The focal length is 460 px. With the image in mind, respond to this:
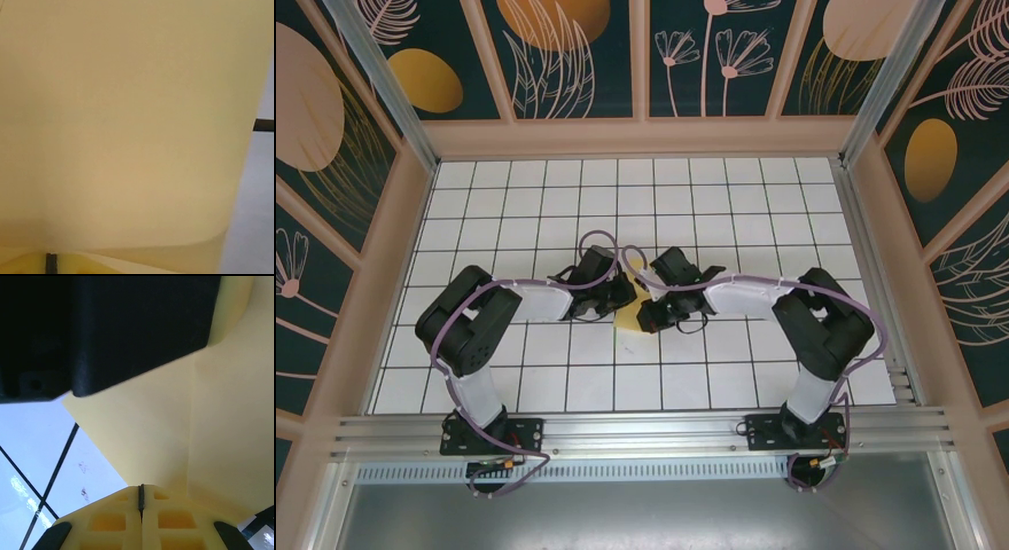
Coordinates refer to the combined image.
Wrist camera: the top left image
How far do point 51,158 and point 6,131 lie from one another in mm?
13

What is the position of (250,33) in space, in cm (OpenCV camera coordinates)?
(3.2, -3.0, 14.0)

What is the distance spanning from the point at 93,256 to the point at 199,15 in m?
0.07

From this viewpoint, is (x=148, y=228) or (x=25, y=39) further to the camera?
(x=148, y=228)

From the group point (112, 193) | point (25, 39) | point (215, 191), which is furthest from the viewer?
point (215, 191)

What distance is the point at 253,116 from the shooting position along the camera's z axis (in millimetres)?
149

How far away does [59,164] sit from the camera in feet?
0.31

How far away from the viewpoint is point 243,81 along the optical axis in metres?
0.14

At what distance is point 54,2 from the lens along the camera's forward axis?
0.09m

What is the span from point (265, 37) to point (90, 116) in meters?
0.07

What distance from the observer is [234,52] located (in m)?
0.14

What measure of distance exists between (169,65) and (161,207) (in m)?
0.04

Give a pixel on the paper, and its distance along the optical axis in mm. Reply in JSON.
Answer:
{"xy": [127, 61], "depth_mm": 104}

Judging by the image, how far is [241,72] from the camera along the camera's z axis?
14.0cm

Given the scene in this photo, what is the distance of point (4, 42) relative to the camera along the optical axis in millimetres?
79

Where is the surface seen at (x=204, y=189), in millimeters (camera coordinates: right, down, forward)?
(18, 15, 135)

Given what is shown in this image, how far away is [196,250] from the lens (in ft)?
0.45

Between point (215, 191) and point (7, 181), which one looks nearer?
point (7, 181)
